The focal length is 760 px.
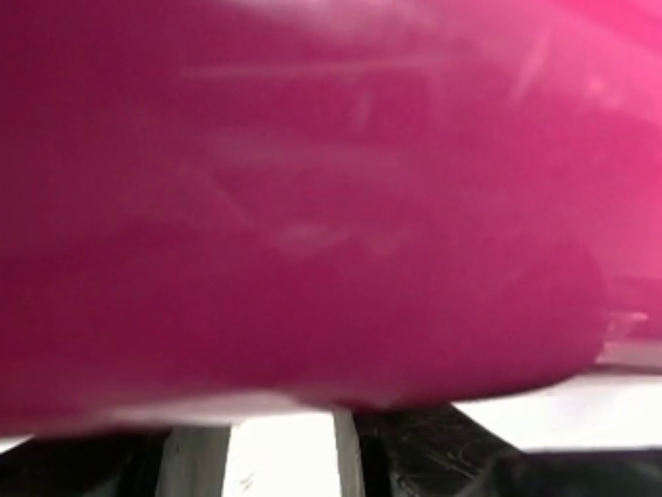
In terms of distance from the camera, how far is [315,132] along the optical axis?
60mm

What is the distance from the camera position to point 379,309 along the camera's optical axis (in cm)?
6.7

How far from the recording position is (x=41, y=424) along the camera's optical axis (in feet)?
0.214

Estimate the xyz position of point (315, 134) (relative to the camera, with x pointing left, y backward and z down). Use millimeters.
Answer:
(1, -60, -9)

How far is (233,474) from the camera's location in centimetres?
29.4

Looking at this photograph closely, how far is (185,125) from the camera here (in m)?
0.055

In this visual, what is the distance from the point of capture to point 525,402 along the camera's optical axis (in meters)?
0.419

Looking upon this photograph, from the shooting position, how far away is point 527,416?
0.418 meters

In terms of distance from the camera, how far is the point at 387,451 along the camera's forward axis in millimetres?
81

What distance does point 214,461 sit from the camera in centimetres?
12.8

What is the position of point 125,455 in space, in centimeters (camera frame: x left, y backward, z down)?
(2.2, -8.0, 2.2)
